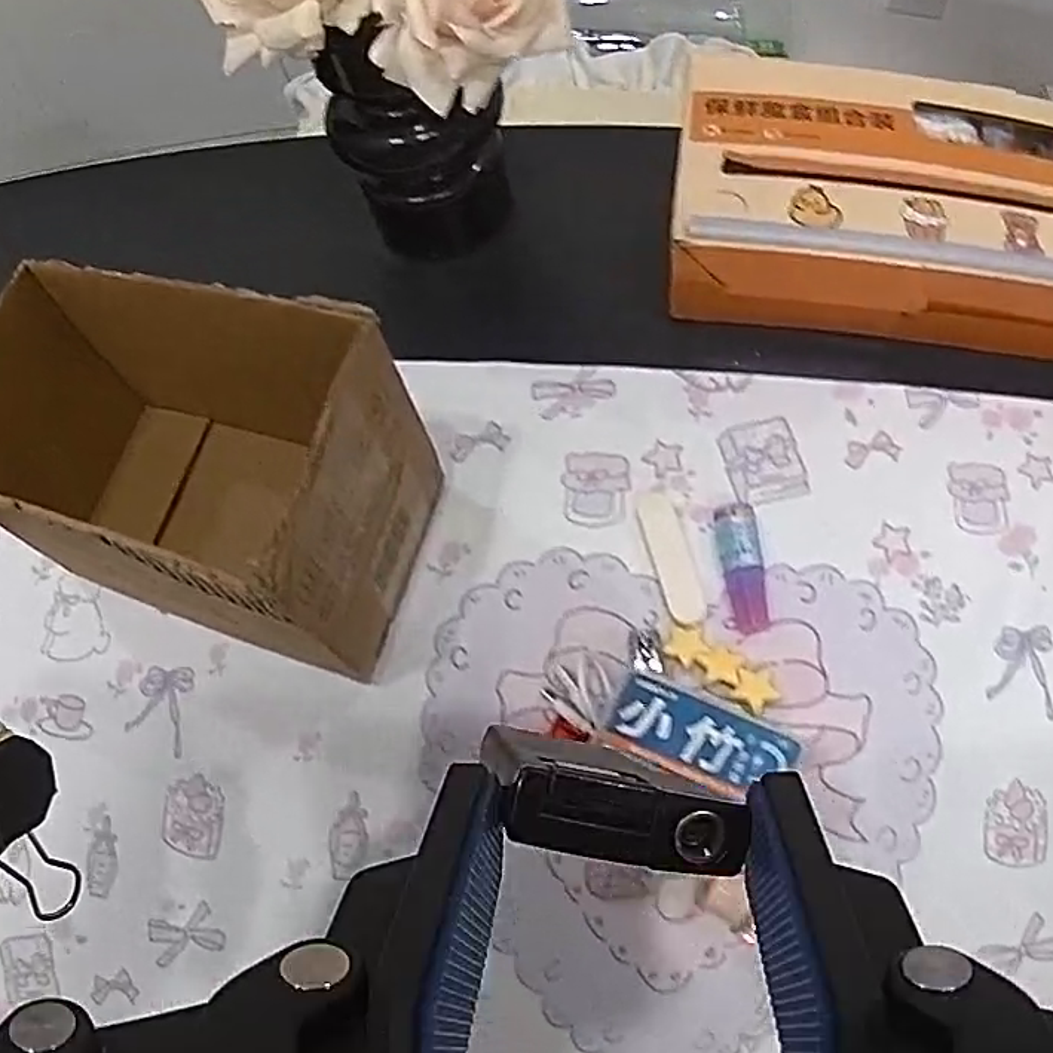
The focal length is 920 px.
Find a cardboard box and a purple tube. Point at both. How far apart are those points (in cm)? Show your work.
Cardboard box: pixel (838, 201), depth: about 40.4 cm
Purple tube: pixel (731, 529), depth: about 40.3 cm
Gap across the image: about 16.7 cm
Depth gap = 40.4 - 40.3 = 0.1 cm
Distance = sqrt(gap across the image^2 + depth gap^2) = sqrt(16.7^2 + 0.1^2) = 16.7 cm
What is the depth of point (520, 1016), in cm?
35.2
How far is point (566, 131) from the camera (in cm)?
51.4
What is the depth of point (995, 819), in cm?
37.2
